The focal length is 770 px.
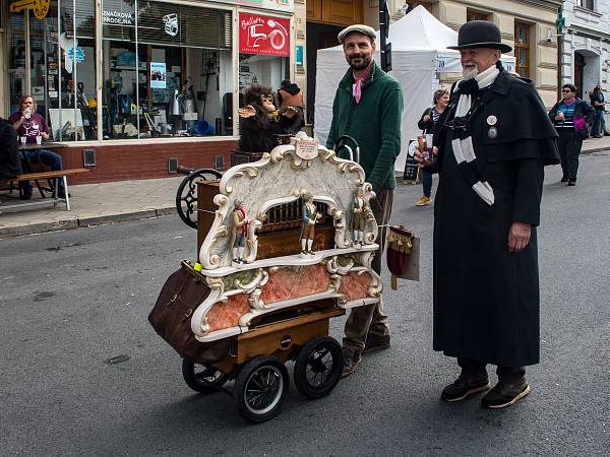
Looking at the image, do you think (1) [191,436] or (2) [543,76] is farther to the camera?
(2) [543,76]

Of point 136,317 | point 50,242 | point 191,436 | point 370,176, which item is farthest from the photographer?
point 50,242

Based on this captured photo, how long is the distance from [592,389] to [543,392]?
0.29m

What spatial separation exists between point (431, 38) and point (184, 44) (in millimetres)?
5171

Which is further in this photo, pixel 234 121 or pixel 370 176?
pixel 234 121

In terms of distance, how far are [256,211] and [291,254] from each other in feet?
1.31

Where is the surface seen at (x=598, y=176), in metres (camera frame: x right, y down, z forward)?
(5.87, -1.05, 15.37)

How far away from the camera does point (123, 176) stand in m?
14.5

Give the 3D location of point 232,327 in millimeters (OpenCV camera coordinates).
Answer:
(-360, 490, 3806)

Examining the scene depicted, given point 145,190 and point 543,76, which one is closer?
point 145,190

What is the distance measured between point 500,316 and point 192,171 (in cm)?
187

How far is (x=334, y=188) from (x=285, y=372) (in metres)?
1.02

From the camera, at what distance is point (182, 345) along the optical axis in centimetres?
382

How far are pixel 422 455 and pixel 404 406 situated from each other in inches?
22.7

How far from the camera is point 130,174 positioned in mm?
14599

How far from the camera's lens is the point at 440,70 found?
15.9m

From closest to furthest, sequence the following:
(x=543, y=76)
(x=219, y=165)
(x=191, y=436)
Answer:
(x=191, y=436) → (x=219, y=165) → (x=543, y=76)

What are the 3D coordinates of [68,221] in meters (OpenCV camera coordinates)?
(-3.20, -0.09, 10.43)

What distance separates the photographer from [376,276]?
444cm

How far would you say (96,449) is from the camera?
3.68m

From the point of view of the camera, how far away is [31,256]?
847 cm

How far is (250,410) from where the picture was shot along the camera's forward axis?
388cm

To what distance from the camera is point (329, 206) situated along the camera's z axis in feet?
13.6
